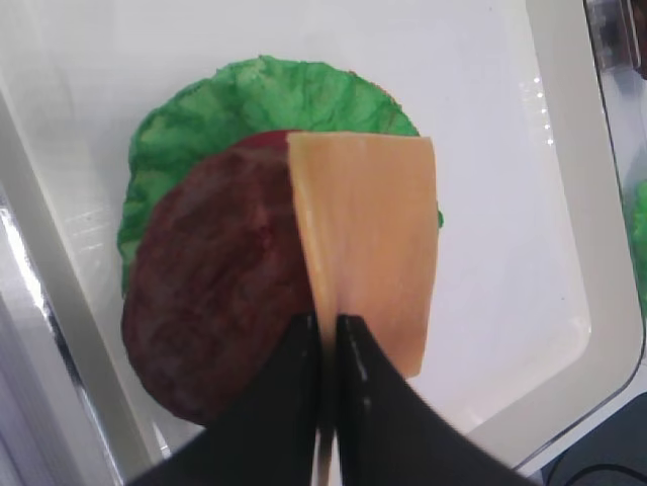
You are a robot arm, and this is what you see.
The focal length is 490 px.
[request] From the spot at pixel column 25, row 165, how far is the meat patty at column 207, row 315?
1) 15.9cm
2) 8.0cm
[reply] 2
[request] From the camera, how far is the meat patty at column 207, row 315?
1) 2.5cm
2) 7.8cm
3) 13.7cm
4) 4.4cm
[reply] 3
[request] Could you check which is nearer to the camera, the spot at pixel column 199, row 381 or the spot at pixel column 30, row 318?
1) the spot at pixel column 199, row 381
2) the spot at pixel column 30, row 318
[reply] 1
